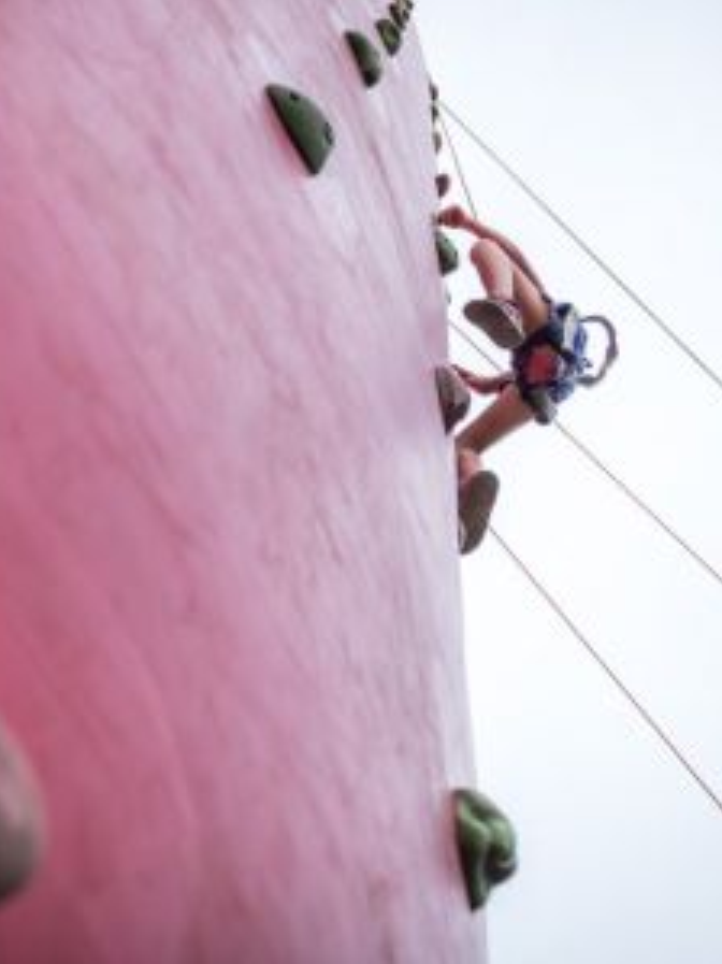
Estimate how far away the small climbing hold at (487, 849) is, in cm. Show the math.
Edges: (458, 788), (482, 909)
Physical size ≈ 20.1 cm
Size in the image = √((482 − 458)² + (909 − 788)²) = 123 px
Focal length ≈ 1000 px
Distance = focal length × physical size ÷ size in the image = 1000 × 20.1 ÷ 123 = 163.4 cm
